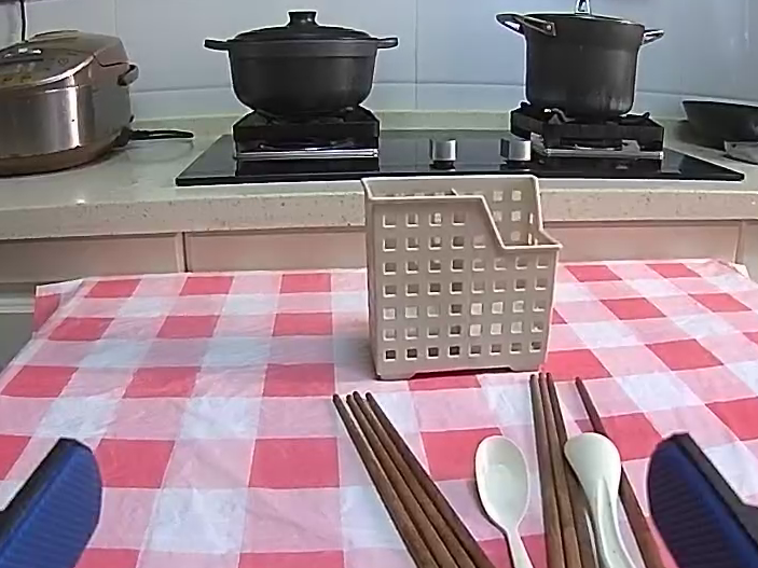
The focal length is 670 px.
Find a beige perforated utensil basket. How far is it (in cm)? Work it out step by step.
Location: (458, 252)
Opposite edges: (368, 279), (554, 272)
Span in pixels = sqrt((554 - 368)^2 + (279 - 272)^2) = 186 px
Real span: about 14.4 cm
Distance = focal length * real span / span in pixels = 670 * 14.4 / 186 = 51.9 cm
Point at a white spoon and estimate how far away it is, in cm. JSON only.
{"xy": [499, 471], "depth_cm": 38.4}
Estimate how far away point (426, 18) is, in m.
1.270
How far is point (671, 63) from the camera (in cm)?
133.5
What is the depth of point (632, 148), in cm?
101.4
